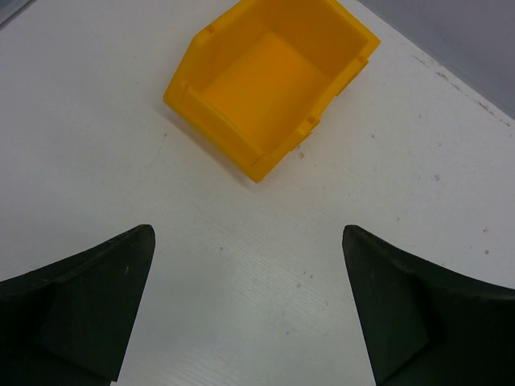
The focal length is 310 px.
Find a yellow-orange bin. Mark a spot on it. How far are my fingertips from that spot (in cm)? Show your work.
Where the fingertips would meet: pixel (245, 247), depth ≈ 14.8 cm
Yellow-orange bin: pixel (258, 76), depth ≈ 34.9 cm
Forward = object depth - fingertip depth = 34.9 - 14.8 = 20.1 cm
Right of the fingertips ≈ 0.4 cm
Down from the fingertips ≈ -15.7 cm
Total distance = sqrt(forward^2 + right^2 + down^2) = sqrt(20.1^2 + 0.4^2 + (-15.7)^2) = 25.5 cm
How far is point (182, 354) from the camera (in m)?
0.269
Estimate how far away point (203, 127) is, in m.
0.289
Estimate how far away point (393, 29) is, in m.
0.427
